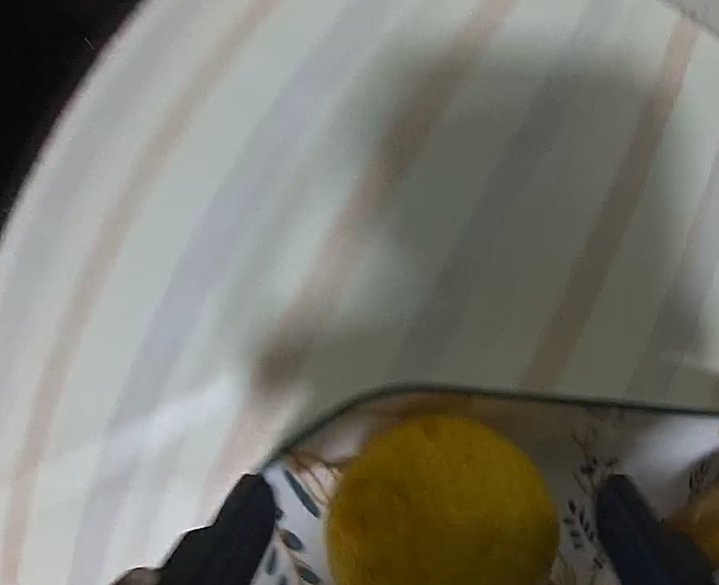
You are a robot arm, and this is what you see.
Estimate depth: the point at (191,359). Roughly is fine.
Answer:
~17 centimetres
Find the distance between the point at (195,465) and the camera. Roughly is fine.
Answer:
~16 centimetres
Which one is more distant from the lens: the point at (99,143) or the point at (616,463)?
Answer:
the point at (99,143)
